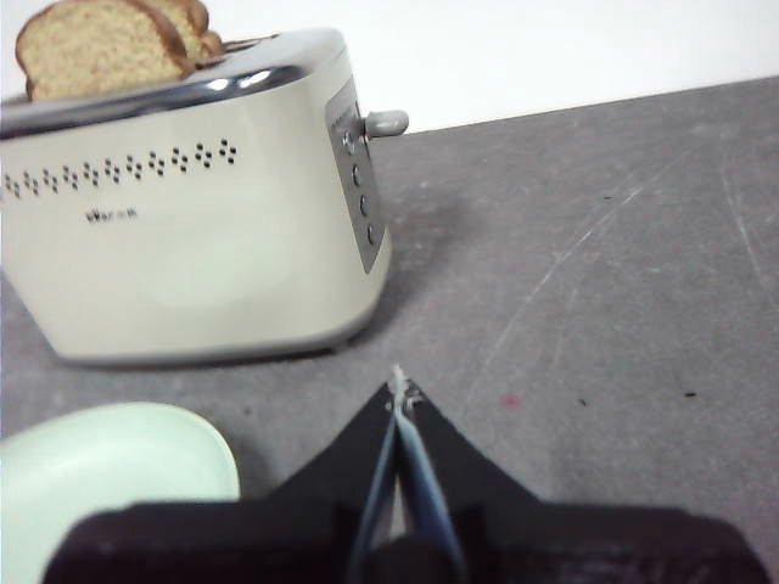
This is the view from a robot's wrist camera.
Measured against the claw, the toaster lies left.
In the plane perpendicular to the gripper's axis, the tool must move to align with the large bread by 0.17 metres to the left and 0.09 metres up.
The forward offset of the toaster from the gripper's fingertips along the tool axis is 0.18 metres.
